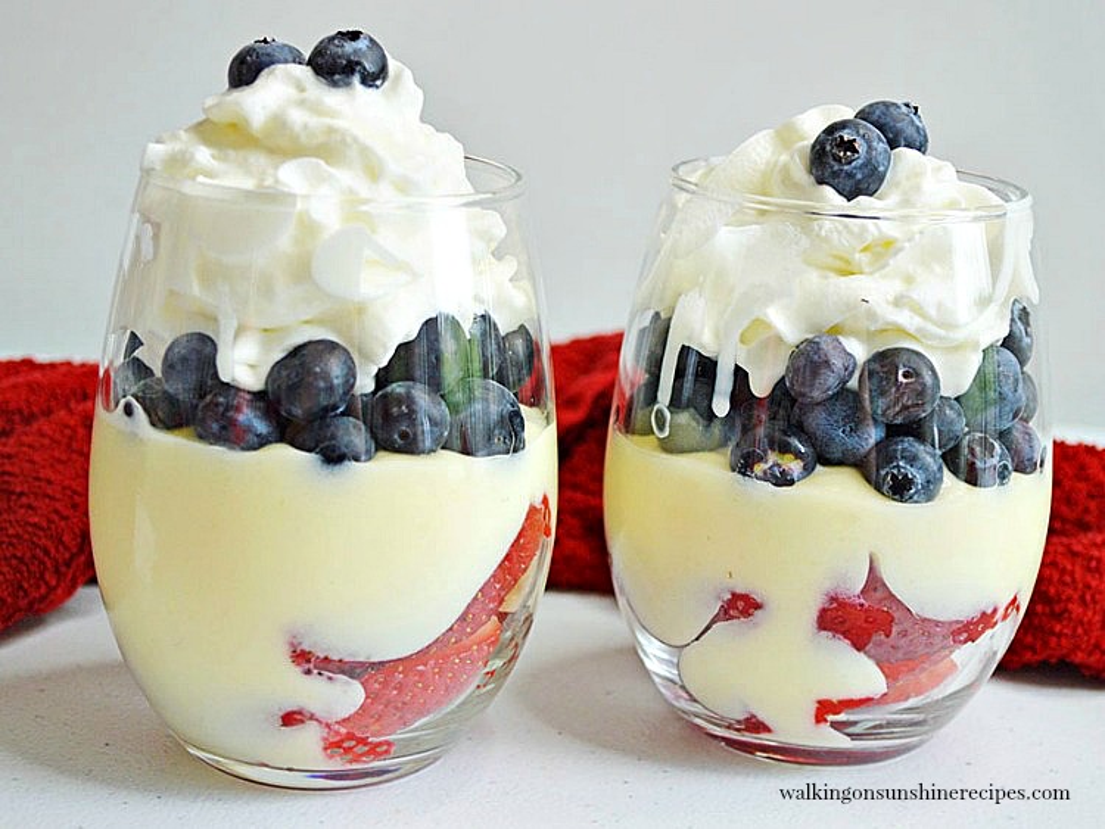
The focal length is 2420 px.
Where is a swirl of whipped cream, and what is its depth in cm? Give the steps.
Pixel: (314, 227)
Edges: (140, 221), (506, 230)
Size in pixels = √((506 - 140)² + (230 - 221)²) = 366 px
Real size ≈ 7.4 cm
Distance = focal length · real size / size in pixels = 2420 · 7.4 / 366 = 48.9 cm
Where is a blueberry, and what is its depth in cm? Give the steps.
Pixel: (335, 439)
Edges: (288, 435), (374, 445)
Size in pixels = √((374 - 288)² + (445 - 435)²) = 87 px
Real size ≈ 1.7 cm
Distance = focal length · real size / size in pixels = 2420 · 1.7 / 87 = 47.3 cm
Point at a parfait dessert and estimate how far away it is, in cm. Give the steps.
Pixel: (320, 426)
Edges: (320, 785), (332, 37)
Size in pixels = √((332 - 320)² + (785 - 37)²) = 748 px
Real size ≈ 15.2 cm
Distance = focal length · real size / size in pixels = 2420 · 15.2 / 748 = 49.2 cm
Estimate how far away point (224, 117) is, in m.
0.496
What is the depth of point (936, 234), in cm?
51.4
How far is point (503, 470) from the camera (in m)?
0.503
